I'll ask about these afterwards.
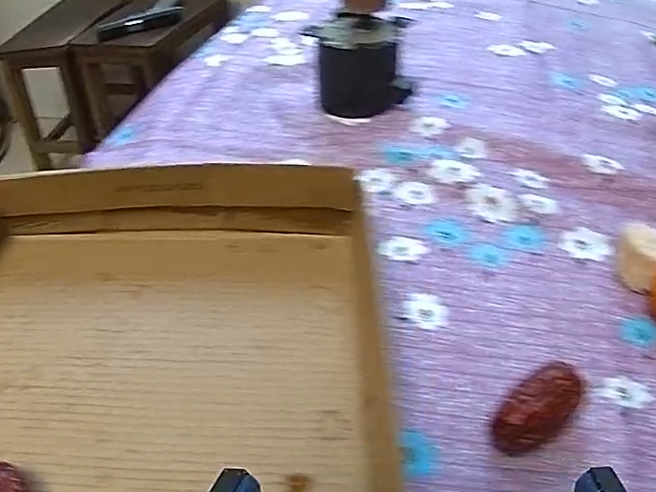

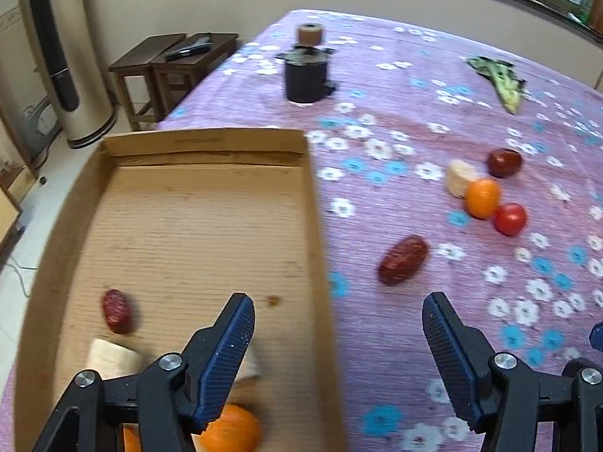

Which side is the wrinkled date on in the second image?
Right.
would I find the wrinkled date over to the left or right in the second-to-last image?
Right.
